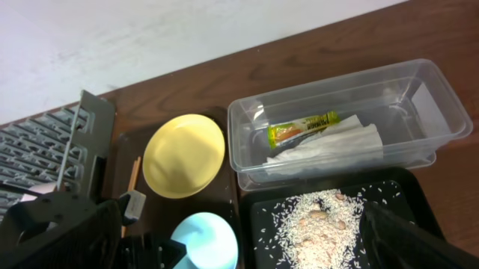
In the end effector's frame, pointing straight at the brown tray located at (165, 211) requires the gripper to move down.
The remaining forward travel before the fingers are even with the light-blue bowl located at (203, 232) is 24.1 centimeters.
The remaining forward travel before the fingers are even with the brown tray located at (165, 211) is 29.5 centimeters.
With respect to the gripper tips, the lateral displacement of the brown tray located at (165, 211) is 14.2 centimeters to the left.
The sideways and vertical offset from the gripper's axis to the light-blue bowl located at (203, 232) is 6.0 centimeters to the left and 26.1 centimeters down.
